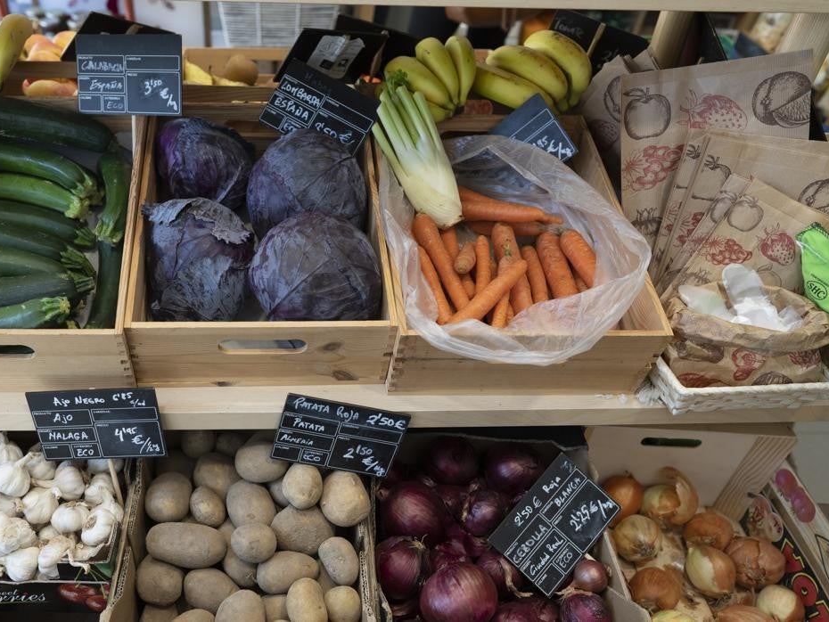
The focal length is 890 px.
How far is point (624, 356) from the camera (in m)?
0.961
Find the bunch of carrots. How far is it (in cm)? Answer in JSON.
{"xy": [500, 262], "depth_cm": 107.4}
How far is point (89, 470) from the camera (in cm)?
106.7
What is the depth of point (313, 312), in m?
0.958
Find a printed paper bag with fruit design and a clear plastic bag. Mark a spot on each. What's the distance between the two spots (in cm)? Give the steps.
Printed paper bag with fruit design: at (745, 345), depth ~ 94.5 cm
Clear plastic bag: at (540, 318), depth ~ 96.4 cm
Offset across the image ~ 21.4 cm
Depth offset = 96.4 - 94.5 = 1.9 cm
Distance = sqrt(offset across the image**2 + depth offset**2) = sqrt(21.4**2 + 1.9**2) = 21.5 cm
